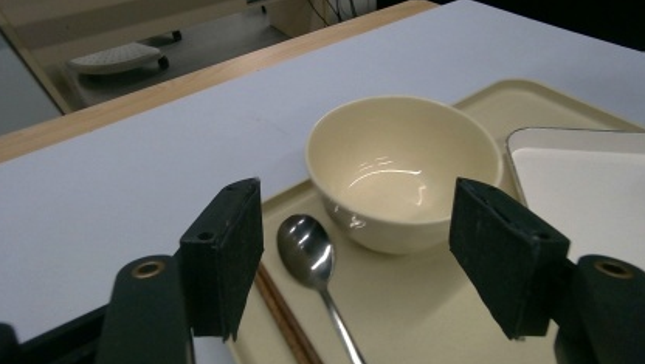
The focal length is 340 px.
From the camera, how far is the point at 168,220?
26.6 centimetres

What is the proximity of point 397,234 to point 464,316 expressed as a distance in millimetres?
71

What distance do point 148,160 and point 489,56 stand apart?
0.42 metres

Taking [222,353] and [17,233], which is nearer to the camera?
[222,353]

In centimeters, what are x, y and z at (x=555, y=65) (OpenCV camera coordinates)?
(28.3, -14.1, 40.4)

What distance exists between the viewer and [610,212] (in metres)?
0.25

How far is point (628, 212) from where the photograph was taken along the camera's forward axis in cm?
24.7

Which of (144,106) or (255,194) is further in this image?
(144,106)

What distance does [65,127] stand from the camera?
39.8cm

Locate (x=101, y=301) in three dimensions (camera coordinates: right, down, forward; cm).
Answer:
(-14.6, 7.9, 22.1)

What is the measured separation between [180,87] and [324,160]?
30.6 cm

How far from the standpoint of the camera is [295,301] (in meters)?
0.21

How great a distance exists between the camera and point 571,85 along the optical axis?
1.222ft

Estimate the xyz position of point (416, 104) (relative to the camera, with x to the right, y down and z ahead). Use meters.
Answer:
(0.070, -0.058, 0.250)

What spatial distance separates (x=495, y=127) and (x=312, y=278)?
0.23 m

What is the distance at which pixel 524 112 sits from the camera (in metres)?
0.34

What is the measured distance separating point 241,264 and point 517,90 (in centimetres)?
38.3

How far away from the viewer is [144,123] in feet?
1.18

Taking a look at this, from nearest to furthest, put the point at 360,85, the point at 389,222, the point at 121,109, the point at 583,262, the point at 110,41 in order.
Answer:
the point at 583,262 → the point at 389,222 → the point at 360,85 → the point at 121,109 → the point at 110,41

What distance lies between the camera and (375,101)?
25.4cm

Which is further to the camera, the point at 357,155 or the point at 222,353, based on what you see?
the point at 357,155

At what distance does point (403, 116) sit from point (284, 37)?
1.82 m

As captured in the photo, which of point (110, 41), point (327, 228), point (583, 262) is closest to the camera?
point (583, 262)
